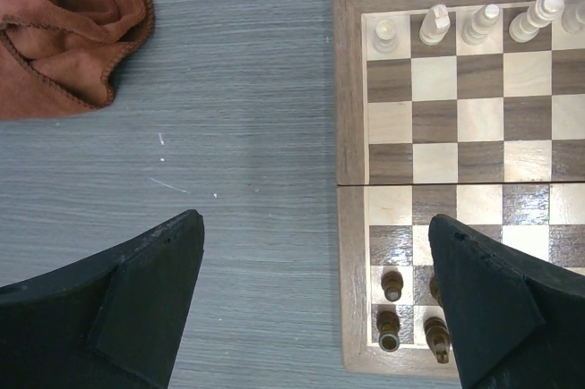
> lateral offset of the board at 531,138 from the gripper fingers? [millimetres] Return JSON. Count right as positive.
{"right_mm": 145}
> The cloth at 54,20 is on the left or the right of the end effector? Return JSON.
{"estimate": "left"}
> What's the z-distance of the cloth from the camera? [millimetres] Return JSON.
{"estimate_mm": 264}
